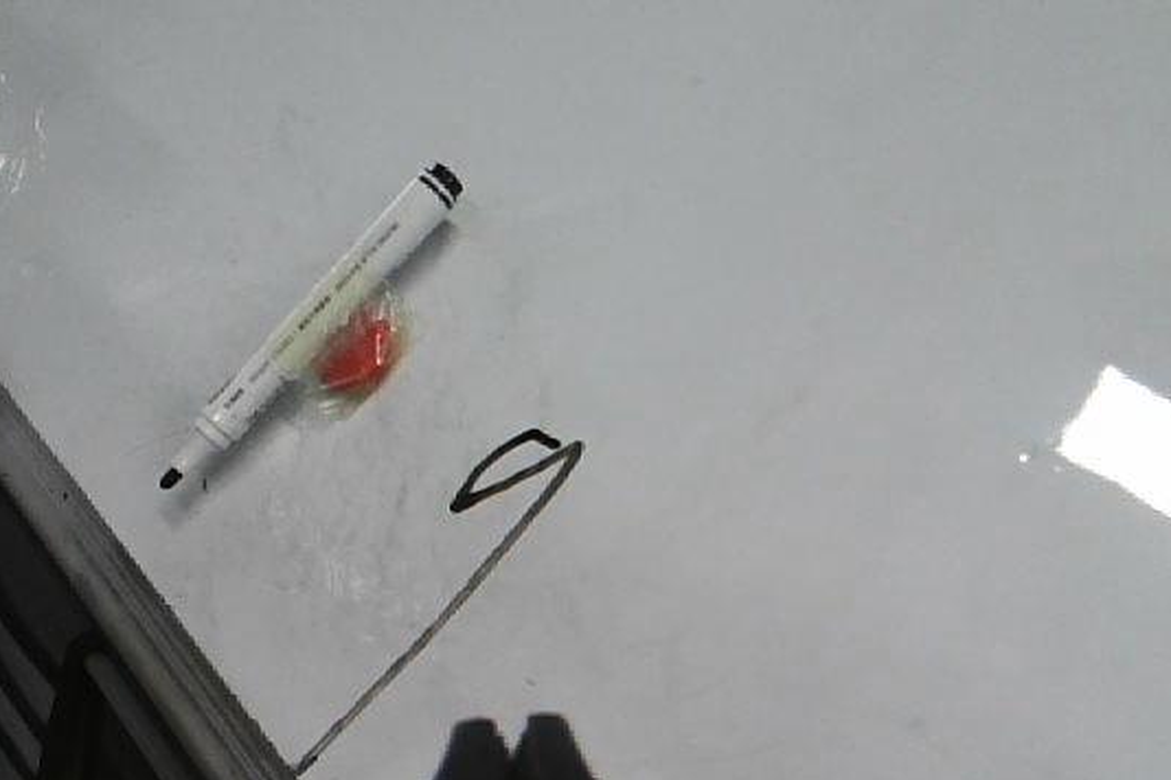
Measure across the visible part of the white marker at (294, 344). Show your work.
True size ~ 14.5 cm
Edge pixels: (164, 487), (451, 173)
Apparent size = sqrt((451 - 164)**2 + (487 - 173)**2) = 425 px
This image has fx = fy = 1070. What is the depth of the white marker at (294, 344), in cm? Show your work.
Depth = focal length * true size / apparent size = 1070 * 14.5 / 425 = 36.5 cm
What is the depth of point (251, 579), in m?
0.350
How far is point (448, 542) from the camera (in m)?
0.332
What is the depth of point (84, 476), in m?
0.389
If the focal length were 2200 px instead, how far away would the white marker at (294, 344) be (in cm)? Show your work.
Depth = focal length * true size / apparent size = 2200 * 14.5 / 425 = 75.1 cm
